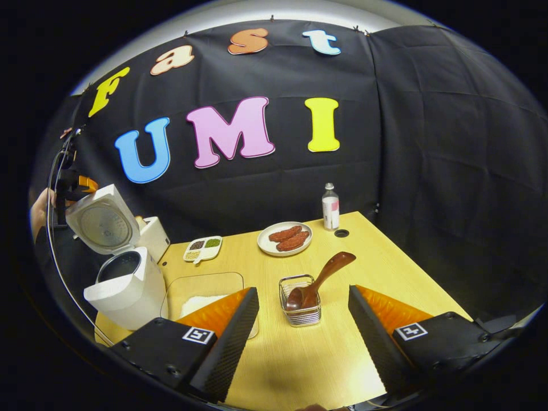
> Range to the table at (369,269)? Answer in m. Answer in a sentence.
The estimated depth of the table at (369,269) from the camera is 0.426 metres.
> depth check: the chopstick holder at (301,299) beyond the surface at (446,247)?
No.
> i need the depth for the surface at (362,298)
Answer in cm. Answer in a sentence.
The distance from the camera to the surface at (362,298) is 9.9 centimetres.
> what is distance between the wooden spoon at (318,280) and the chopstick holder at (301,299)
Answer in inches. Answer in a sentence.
The straight-line distance between the wooden spoon at (318,280) and the chopstick holder at (301,299) is 2.6 inches.
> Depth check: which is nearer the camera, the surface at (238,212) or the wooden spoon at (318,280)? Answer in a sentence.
From the camera's viewpoint, the closer of the surface at (238,212) and the wooden spoon at (318,280) is the wooden spoon at (318,280).
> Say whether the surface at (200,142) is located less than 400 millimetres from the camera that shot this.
No.
